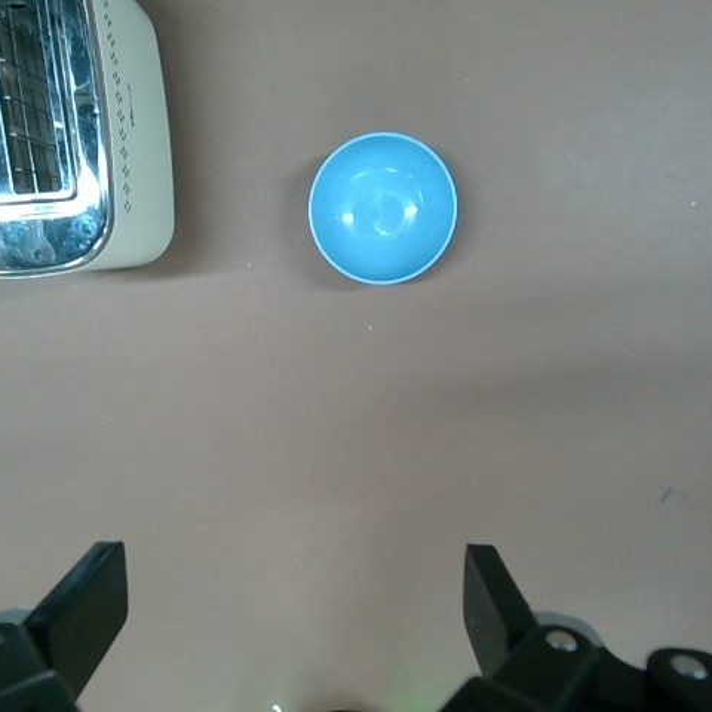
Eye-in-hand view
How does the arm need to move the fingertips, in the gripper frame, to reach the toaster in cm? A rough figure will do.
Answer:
left 22; up 22; forward 28
